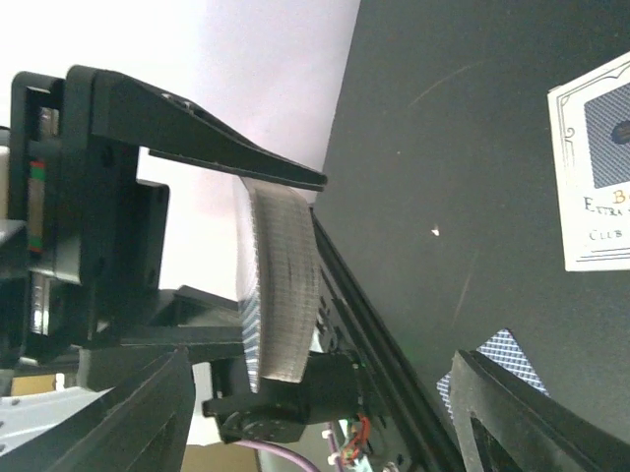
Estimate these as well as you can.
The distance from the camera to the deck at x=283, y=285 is 10.9cm.
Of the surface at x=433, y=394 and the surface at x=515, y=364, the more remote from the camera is the surface at x=433, y=394.
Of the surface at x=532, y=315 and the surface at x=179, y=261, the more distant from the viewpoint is the surface at x=179, y=261.
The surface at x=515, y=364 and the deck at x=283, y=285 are 18.4cm apart.
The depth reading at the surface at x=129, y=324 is 14.7cm.
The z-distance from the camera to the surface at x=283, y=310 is 11.0cm.
